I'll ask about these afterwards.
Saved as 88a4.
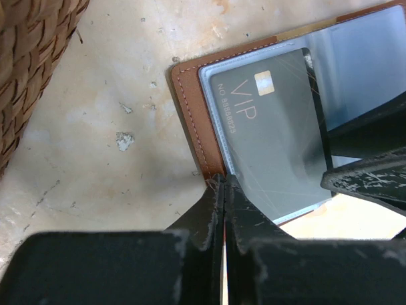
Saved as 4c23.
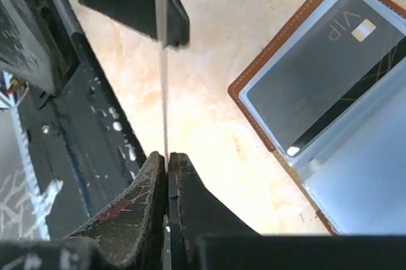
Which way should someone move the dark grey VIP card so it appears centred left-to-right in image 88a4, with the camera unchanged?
left
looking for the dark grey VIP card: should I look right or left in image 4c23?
right
